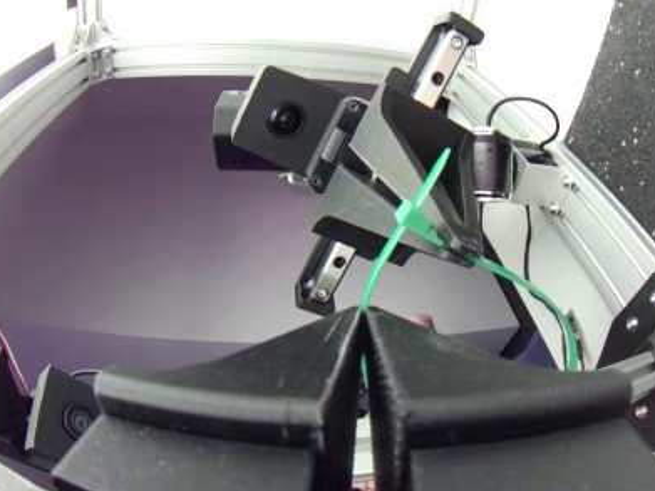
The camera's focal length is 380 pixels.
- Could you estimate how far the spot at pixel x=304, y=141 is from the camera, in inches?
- 7.3 inches
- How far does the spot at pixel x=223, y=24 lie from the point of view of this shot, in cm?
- 62.3 centimetres
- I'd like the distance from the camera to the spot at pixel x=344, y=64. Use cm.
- 65.3 centimetres
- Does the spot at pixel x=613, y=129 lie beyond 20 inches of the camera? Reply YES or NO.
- NO
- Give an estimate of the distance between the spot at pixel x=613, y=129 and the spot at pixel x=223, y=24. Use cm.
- 67.3 centimetres
